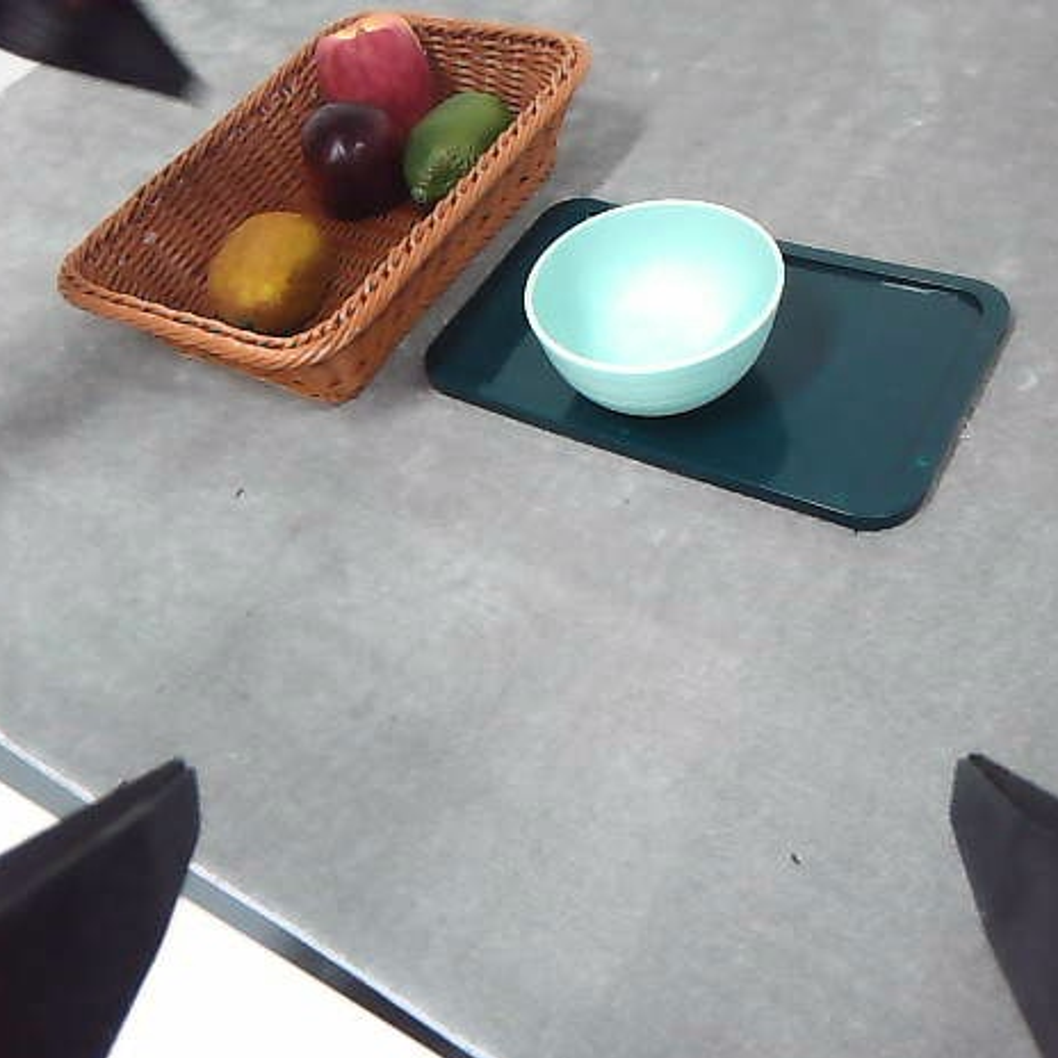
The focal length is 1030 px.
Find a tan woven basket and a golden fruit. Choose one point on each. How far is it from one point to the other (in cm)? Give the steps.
Tan woven basket: at (183, 226), depth ≈ 59.1 cm
Golden fruit: at (267, 270), depth ≈ 52.6 cm
Offset in the image plane ≈ 7.9 cm
Depth offset = 59.1 - 52.6 = 6.5 cm
Straight-line distance = √(offset in the image plane² + depth offset²) = √(7.9² + 6.5²) = 10.2 cm
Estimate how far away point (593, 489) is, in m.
0.482
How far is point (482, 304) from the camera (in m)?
0.570
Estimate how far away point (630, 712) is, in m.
0.410
